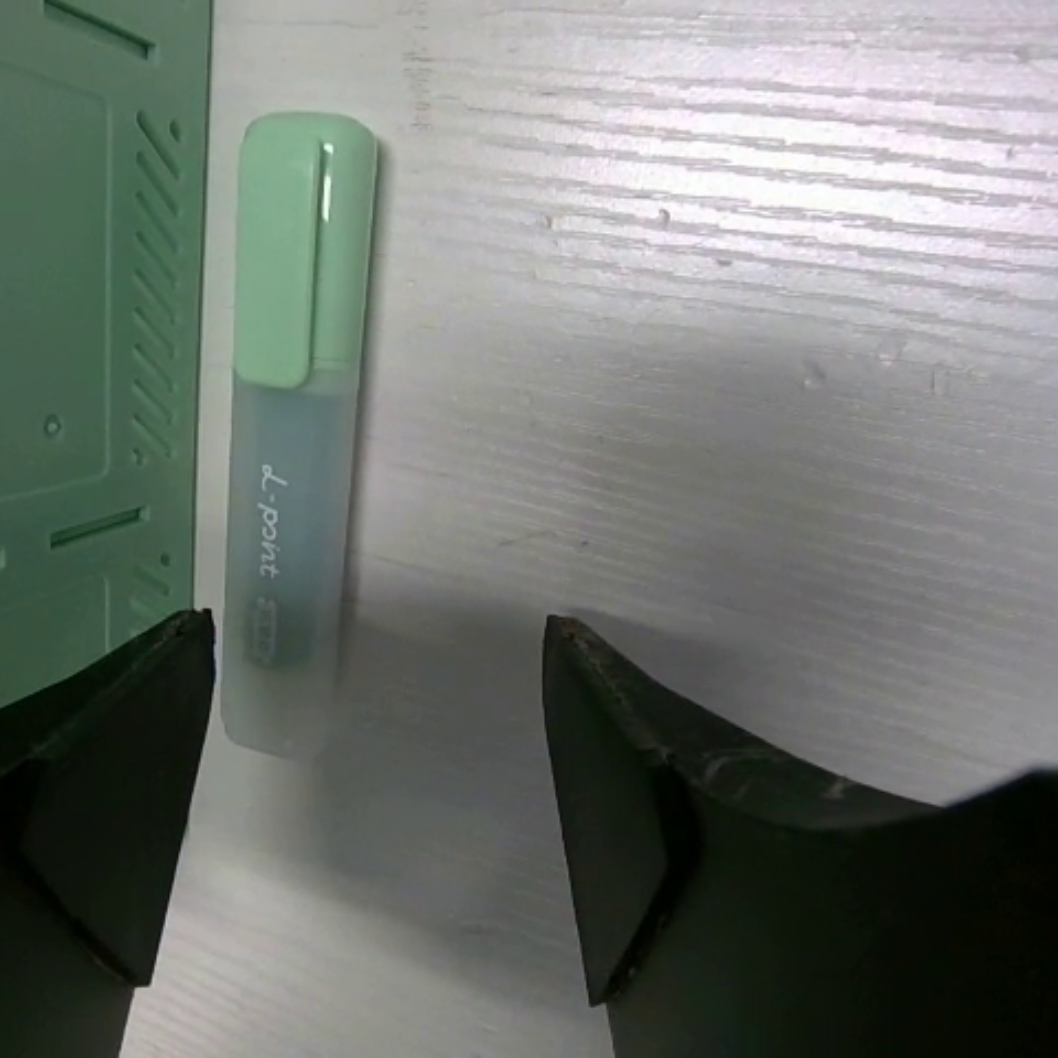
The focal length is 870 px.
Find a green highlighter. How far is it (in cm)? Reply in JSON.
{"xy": [305, 164], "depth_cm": 14.1}
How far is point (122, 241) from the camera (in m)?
0.142
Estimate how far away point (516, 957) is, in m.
0.175
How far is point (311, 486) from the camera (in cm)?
15.6
